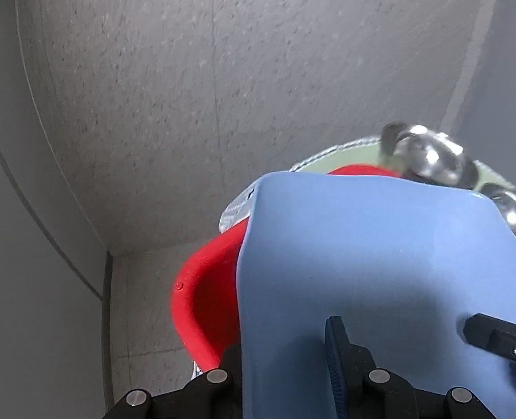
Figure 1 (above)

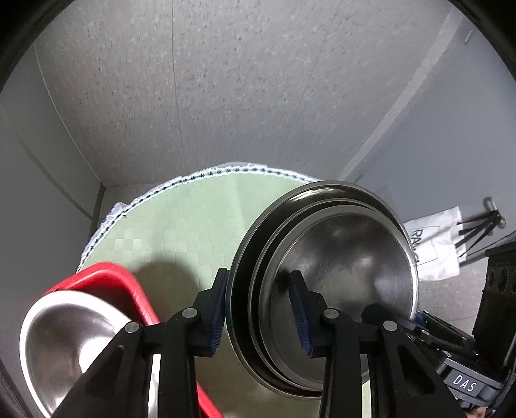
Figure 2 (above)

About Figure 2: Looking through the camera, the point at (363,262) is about one hundred forty-six millimetres away.
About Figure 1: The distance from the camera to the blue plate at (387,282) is one hundred eighty-three millimetres.
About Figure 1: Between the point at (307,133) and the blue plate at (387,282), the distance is one thousand twenty-four millimetres.
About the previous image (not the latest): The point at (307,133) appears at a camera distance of one thousand one hundred twenty-nine millimetres.
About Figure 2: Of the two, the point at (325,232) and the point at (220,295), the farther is the point at (325,232).
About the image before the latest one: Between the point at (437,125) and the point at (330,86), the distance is six hundred fifty-six millimetres.
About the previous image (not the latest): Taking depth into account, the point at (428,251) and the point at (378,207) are fifty-eight millimetres apart.
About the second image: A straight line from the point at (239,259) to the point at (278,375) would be eighty millimetres long.
